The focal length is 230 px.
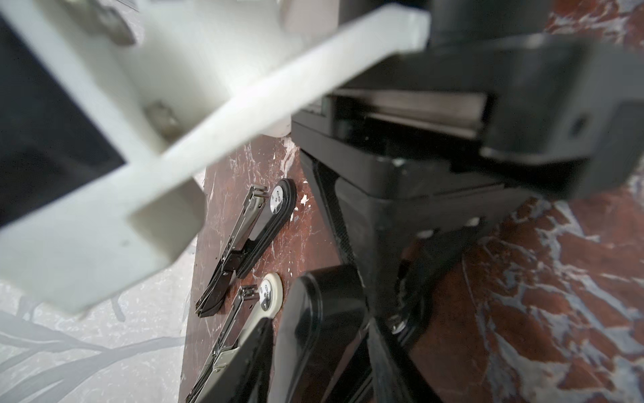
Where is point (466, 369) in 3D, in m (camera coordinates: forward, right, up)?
(0.098, 0.063, -0.069)

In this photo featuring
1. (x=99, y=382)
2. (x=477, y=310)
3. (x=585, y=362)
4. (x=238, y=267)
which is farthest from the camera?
(x=99, y=382)

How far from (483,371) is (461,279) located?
0.03 metres

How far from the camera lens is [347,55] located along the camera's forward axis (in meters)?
0.04

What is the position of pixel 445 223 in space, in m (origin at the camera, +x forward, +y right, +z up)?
(0.066, 0.036, -0.006)

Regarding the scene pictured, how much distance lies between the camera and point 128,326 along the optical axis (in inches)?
20.07

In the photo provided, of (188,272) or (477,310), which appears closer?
(477,310)

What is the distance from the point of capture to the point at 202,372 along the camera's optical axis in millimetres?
307

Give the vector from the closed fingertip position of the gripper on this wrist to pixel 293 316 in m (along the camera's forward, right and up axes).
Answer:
(0.002, -0.011, 0.005)

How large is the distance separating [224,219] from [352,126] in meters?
0.41

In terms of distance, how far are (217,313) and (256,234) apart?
179 mm

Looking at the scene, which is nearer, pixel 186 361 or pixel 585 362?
pixel 585 362

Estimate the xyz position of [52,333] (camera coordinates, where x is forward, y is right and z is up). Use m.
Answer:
(0.443, -0.528, -0.244)

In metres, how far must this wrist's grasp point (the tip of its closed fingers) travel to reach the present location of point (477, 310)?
0.07

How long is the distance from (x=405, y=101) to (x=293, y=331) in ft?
0.29

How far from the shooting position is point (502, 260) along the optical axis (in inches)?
3.68

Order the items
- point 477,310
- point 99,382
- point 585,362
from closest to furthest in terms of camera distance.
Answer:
1. point 585,362
2. point 477,310
3. point 99,382

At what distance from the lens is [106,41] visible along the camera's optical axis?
4.0cm

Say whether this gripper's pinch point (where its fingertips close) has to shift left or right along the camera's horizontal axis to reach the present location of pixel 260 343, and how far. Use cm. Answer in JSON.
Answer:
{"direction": "left", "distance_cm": 2.0}

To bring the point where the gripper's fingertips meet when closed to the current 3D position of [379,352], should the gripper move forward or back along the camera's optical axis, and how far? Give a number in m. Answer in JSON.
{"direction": "back", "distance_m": 0.017}

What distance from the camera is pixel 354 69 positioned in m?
0.04

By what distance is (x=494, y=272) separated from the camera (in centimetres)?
9.5

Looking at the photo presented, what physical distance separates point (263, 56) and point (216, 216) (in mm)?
465

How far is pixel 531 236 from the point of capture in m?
0.09

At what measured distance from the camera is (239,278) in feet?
1.05

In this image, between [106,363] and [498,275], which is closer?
[498,275]
